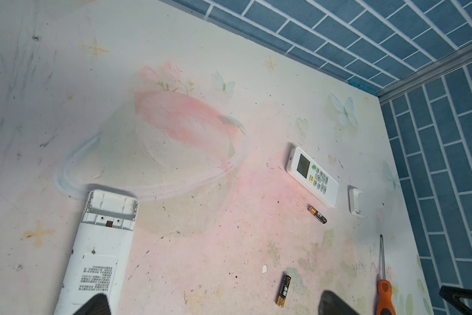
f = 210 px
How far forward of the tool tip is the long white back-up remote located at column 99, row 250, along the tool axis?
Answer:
Around 104 mm
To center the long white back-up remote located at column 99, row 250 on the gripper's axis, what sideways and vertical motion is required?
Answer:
112 mm left, then 72 mm down
